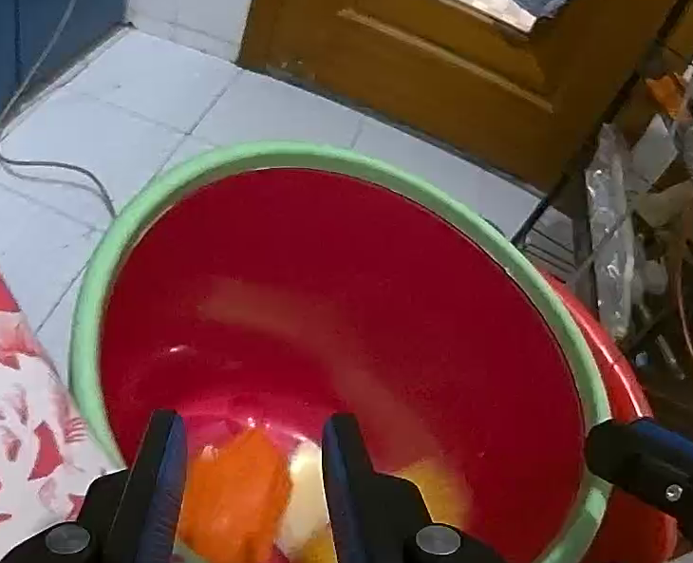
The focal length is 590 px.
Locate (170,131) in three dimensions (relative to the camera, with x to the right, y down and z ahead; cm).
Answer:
(-33.5, -29.1, 106.9)

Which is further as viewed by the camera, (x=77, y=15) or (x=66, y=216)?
(x=77, y=15)

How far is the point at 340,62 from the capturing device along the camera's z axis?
3.932 ft

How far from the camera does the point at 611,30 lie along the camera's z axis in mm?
976

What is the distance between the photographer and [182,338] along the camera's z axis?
35.5 centimetres

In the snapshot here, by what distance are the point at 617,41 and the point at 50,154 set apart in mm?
1090

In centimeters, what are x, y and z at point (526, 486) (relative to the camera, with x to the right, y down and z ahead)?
(9.9, 10.8, 29.2)

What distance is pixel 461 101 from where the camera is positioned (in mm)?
1196

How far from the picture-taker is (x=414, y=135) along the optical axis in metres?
1.291

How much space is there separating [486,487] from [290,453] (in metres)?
0.173

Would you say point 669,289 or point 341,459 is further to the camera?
point 669,289

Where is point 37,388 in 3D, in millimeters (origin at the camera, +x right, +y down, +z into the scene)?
(-98, 35, 167)

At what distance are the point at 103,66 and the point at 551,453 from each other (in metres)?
1.178

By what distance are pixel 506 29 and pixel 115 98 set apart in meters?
0.796

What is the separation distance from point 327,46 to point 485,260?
3.232 ft

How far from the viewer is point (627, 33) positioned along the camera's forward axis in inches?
38.01

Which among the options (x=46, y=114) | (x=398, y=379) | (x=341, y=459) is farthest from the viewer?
(x=46, y=114)

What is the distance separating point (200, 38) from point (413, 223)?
1102 mm

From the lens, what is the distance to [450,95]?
1.194 metres

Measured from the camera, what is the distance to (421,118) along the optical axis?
125.3 centimetres

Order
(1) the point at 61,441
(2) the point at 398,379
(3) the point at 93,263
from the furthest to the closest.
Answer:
1. (2) the point at 398,379
2. (3) the point at 93,263
3. (1) the point at 61,441

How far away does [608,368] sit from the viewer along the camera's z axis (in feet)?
1.163

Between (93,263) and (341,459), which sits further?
(93,263)
